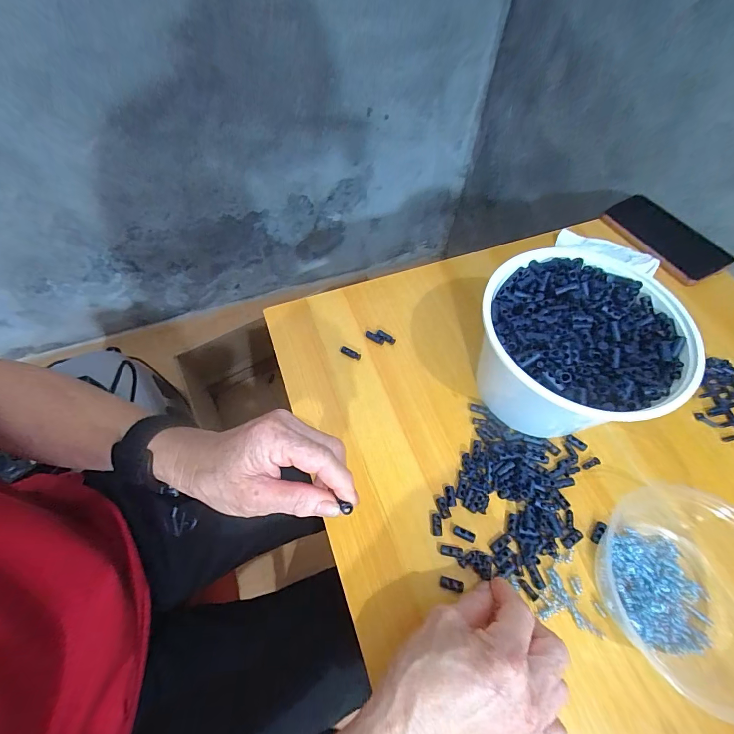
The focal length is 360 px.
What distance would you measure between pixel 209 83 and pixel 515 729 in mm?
940

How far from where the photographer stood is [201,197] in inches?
31.55

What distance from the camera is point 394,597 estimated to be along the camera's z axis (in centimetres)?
29.4

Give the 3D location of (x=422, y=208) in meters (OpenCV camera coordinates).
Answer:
(0.158, -0.454, 1.024)

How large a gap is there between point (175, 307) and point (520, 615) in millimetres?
1068

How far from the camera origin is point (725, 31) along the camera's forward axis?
421mm

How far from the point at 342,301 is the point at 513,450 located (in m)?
0.26

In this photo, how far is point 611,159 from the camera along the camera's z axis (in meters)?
0.59

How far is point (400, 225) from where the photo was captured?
1.05 meters

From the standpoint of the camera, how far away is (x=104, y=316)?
0.96 metres

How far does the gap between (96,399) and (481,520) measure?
33.8 cm

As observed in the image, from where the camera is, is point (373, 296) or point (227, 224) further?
point (227, 224)

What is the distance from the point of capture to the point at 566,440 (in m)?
0.36

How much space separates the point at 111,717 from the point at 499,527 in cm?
34.2

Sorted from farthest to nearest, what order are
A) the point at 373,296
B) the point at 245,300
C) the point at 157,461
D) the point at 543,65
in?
the point at 245,300
the point at 543,65
the point at 373,296
the point at 157,461

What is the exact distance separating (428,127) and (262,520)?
0.91 metres

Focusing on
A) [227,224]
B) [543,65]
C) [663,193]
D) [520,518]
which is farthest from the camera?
[227,224]

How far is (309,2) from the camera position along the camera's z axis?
62.3 cm

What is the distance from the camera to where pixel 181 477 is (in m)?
0.25

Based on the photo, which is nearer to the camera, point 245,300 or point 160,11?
point 160,11

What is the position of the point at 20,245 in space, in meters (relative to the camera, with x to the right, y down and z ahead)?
(-0.725, -0.255, 0.749)

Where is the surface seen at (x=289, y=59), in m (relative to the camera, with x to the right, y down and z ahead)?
(-0.152, -0.601, 0.699)

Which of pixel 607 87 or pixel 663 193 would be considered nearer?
pixel 663 193
